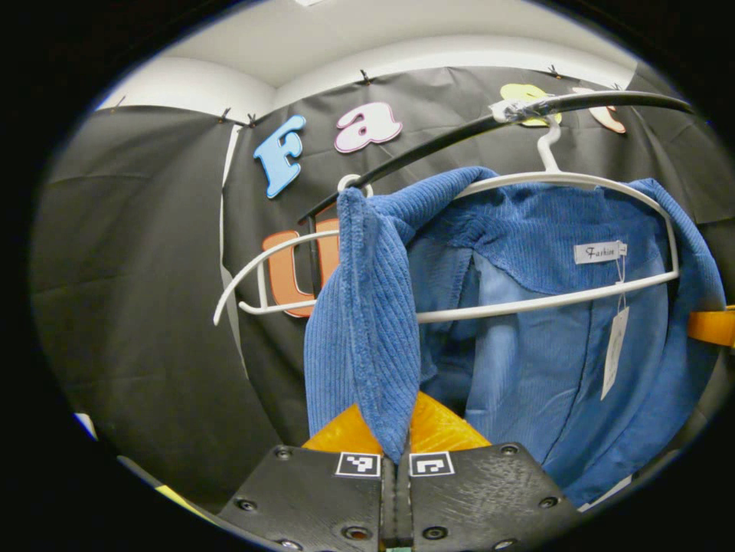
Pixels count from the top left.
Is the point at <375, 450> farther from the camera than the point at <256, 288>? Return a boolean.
false

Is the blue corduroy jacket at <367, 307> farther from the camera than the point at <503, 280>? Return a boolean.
false

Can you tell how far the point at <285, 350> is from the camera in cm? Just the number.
70.3

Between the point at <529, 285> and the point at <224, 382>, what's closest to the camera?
point at <529, 285>

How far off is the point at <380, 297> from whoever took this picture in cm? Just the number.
10.9

